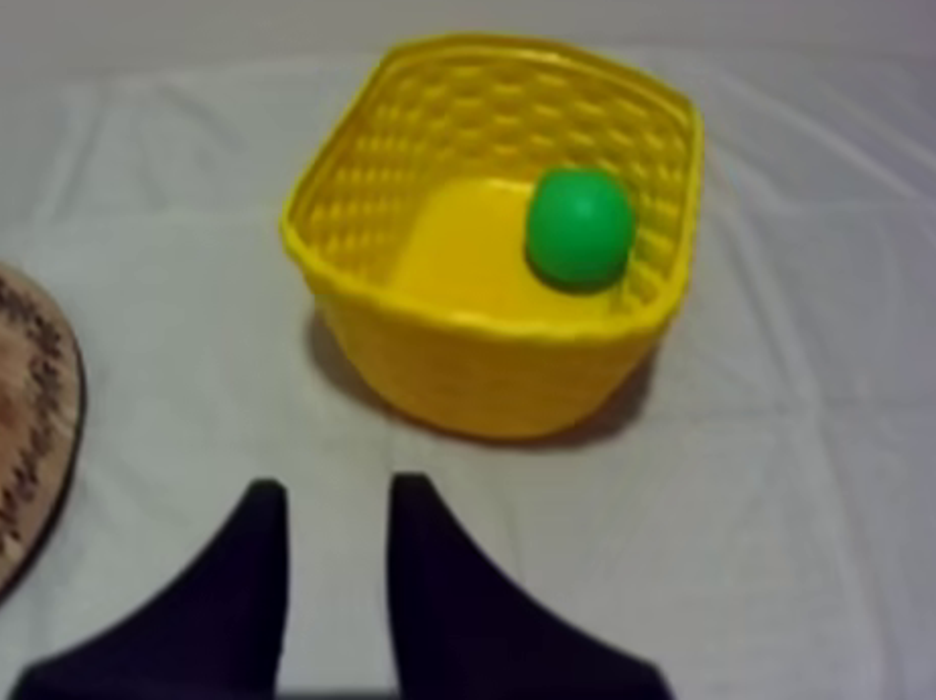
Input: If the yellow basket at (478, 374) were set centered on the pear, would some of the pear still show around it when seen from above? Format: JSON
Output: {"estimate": "no"}
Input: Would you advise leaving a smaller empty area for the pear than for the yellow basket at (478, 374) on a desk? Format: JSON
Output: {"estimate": "yes"}
